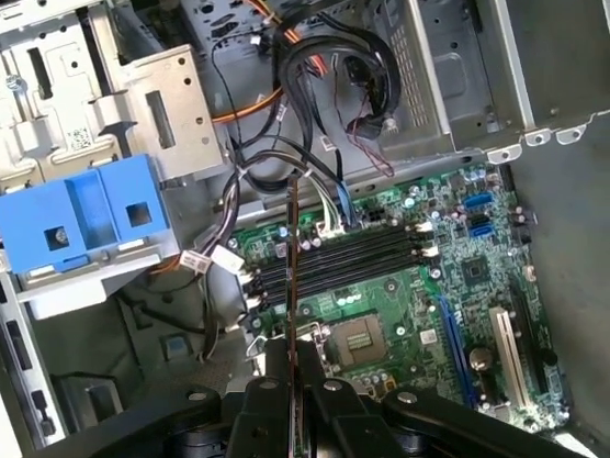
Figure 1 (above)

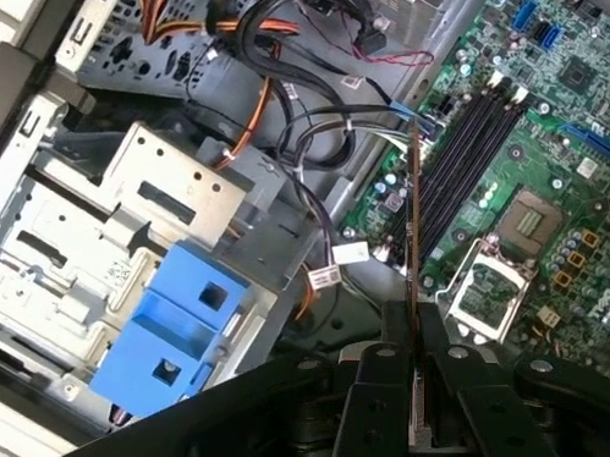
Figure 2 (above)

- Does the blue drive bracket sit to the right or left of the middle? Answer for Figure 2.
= left
